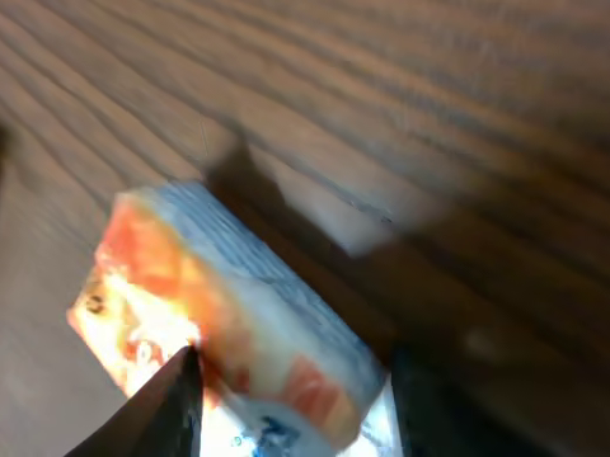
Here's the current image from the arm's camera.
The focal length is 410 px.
| point column 228, row 80 z-depth | 4.2 inches. |
| Distance (point column 375, row 286, point column 422, row 43) | 2.1 inches. |
| camera range to point column 43, row 439 | 7.4 inches. |
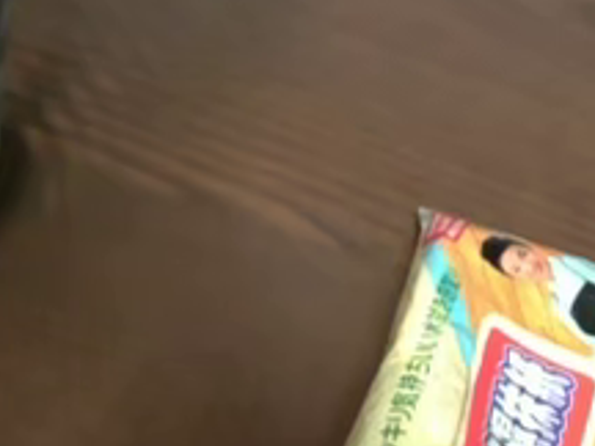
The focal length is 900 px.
| point column 75, row 279 z-depth | 12.8 inches. |
| Distance (point column 417, row 72, point column 158, row 86) | 4.8 inches. |
| camera range to point column 243, row 408 | 11.8 inches. |
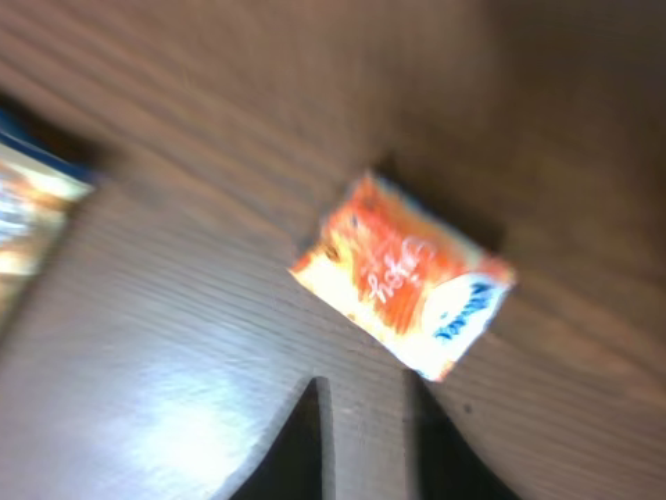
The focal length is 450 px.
| point column 645, row 302 z-depth | 7.9 inches. |
| Distance (point column 351, row 177, point column 172, row 353) | 4.3 inches. |
| camera range to point column 527, row 204 | 7.8 inches. |
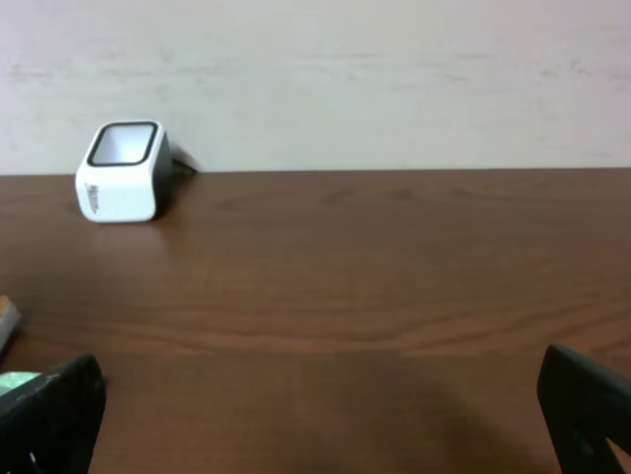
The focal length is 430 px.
| point column 468, row 144 z-depth | 22.5 inches. |
| Distance (point column 460, row 137, point column 292, row 142) | 8.9 inches. |
| camera range to point column 285, row 145 | 22.8 inches. |
